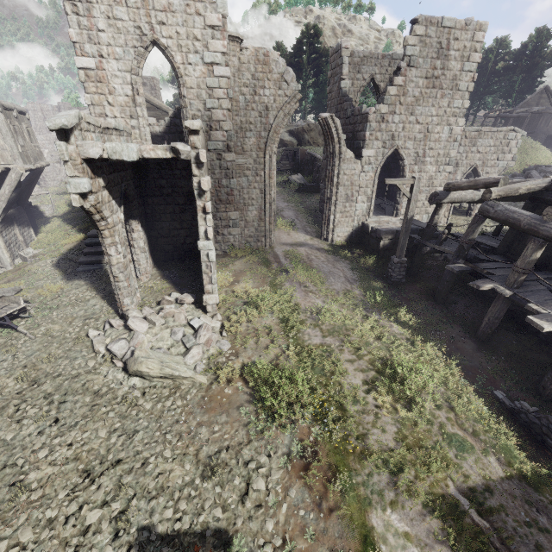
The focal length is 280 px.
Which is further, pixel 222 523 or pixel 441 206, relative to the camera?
pixel 441 206

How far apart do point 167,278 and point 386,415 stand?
1069cm

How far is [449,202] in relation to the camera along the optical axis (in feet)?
39.1

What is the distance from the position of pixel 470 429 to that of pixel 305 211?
56.4ft

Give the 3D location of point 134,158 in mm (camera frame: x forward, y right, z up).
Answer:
(7965, -4070, 3398)

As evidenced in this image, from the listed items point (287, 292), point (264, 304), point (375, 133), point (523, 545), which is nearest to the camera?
point (523, 545)

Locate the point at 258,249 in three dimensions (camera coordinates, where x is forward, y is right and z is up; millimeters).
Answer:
(15953, -1022, 1521)

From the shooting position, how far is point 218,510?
5.54m

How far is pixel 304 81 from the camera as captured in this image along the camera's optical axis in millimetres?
50250

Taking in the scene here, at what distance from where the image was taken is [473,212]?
64.6 feet

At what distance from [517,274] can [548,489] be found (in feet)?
18.5

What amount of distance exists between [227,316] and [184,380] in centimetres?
310

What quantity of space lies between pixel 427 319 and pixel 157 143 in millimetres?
18003

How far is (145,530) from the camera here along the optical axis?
5230 millimetres

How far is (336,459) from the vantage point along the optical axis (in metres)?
6.40

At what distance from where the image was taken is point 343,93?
1681cm

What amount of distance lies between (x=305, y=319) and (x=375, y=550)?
6497mm

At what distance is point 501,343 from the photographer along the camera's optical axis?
989 cm

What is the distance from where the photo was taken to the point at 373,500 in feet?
18.7

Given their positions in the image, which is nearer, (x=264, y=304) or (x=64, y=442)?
(x=64, y=442)

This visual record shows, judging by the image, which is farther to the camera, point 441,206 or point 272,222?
point 272,222

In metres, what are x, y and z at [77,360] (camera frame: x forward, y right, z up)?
(8.95, -6.44, -2.73)

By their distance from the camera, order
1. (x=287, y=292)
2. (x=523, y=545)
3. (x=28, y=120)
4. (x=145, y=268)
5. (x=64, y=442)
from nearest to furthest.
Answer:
1. (x=523, y=545)
2. (x=64, y=442)
3. (x=287, y=292)
4. (x=145, y=268)
5. (x=28, y=120)
